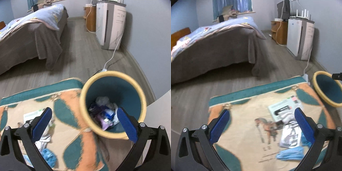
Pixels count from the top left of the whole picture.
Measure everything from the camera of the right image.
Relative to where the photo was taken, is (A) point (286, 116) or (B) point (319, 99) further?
(B) point (319, 99)

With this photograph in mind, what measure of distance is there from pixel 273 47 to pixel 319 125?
4.891 feet

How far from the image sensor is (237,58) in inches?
27.85

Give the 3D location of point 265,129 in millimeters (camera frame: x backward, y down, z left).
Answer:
(-256, 158, -29)

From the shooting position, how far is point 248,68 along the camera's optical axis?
0.909 meters

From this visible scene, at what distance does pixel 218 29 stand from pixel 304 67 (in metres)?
1.033

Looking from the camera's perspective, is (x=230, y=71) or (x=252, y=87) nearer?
(x=252, y=87)

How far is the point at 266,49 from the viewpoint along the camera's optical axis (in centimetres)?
127.9

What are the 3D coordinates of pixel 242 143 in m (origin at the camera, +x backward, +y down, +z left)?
(-0.225, 0.199, 0.053)

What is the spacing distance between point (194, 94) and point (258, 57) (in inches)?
31.52

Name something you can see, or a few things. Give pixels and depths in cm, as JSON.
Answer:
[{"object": "rug", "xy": [249, 131], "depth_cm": 25.6}, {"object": "white sheet", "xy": [283, 108], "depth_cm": 28.3}, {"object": "silver wrapper", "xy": [290, 137], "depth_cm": 21.3}]

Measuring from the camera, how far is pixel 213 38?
0.577 m

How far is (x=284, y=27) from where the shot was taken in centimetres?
114.7

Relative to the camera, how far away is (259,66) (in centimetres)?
80.3

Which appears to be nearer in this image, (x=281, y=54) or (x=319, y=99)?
(x=319, y=99)

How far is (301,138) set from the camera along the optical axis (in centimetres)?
19.8

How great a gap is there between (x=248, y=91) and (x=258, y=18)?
122.86 inches

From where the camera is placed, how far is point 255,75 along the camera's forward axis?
807mm
